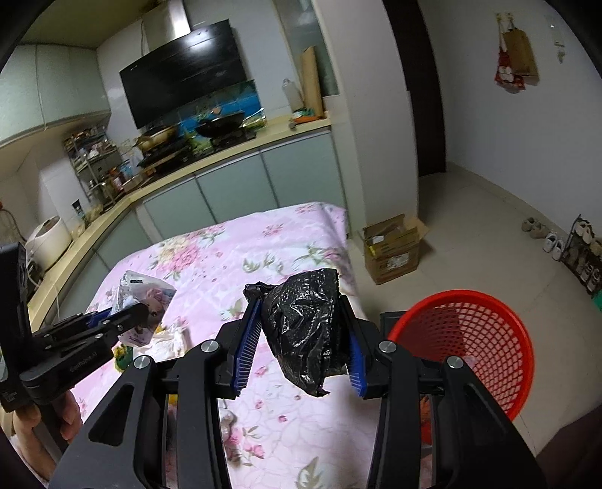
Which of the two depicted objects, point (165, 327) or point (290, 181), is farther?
point (290, 181)

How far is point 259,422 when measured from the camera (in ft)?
0.595

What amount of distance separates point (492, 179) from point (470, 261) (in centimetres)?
104.5

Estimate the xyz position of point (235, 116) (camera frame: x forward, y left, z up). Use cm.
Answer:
(113.0, 35.7, 74.0)

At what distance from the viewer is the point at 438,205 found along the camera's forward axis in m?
1.507

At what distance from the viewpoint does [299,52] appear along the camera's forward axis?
104.5 cm

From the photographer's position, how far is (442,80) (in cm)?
138.0

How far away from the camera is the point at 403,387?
5.3cm

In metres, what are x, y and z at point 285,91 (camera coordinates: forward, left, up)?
(1.308, 0.093, 1.055)

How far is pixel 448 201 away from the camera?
1.521 meters

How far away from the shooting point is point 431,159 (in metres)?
1.876

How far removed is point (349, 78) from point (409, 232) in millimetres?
733

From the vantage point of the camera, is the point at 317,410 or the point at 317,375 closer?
the point at 317,375

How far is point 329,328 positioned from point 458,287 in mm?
1179

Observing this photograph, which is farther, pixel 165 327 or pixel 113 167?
pixel 113 167

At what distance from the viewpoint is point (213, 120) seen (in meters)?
1.031

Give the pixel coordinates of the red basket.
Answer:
[519,338]

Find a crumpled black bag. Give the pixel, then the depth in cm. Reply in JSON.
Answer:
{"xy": [304, 331], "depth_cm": 8.5}

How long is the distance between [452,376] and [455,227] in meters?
1.581
